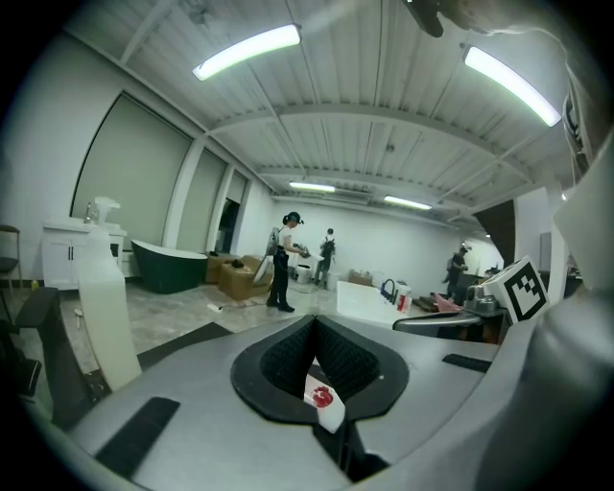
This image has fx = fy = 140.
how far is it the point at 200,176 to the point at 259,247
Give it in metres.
I get 2.71 m.

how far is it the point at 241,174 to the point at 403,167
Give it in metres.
I get 3.84 m.

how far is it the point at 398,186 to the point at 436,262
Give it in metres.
I get 2.98 m.

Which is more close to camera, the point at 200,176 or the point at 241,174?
Going with the point at 200,176.

